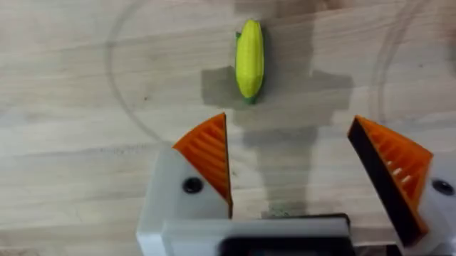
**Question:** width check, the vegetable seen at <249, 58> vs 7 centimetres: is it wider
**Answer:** No

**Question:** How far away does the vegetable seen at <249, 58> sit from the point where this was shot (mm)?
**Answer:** 295 millimetres or so.

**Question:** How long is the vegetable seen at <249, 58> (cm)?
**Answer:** I'd guess 10.0 centimetres.

